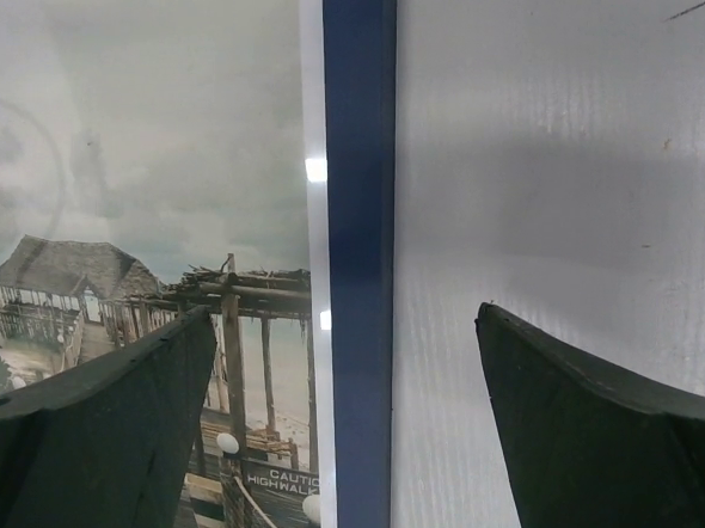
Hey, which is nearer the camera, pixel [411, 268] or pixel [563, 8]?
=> pixel [563, 8]
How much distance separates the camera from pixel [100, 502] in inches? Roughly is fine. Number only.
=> 3
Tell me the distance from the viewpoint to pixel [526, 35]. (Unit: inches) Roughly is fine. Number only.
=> 5
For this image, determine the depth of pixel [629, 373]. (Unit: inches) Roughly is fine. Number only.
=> 4
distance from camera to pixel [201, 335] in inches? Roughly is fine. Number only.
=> 5
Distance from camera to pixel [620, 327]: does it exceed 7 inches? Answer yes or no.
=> No.
